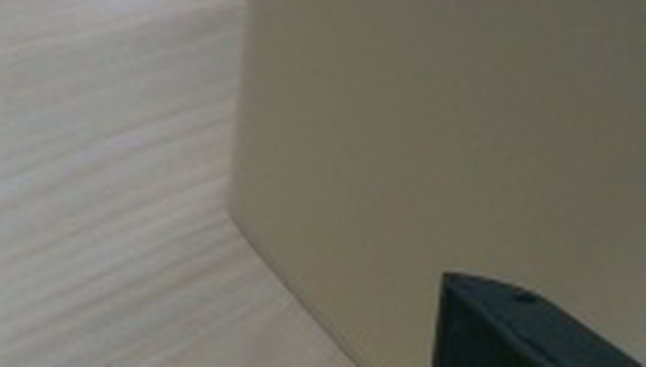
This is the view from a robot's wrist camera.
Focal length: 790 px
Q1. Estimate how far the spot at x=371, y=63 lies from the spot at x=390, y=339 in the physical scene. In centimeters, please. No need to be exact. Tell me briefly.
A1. Roughly 7 cm in a straight line.

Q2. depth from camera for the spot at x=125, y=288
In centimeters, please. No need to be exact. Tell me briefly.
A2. Maybe 23 cm.

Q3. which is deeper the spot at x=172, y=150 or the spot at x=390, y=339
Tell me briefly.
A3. The spot at x=172, y=150 is the more distant one.

